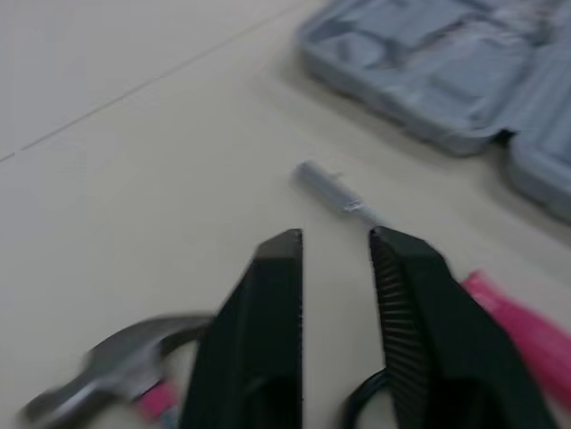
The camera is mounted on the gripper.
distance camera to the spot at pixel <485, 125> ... 225 mm
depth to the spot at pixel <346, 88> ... 243 mm
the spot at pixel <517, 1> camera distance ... 289 mm
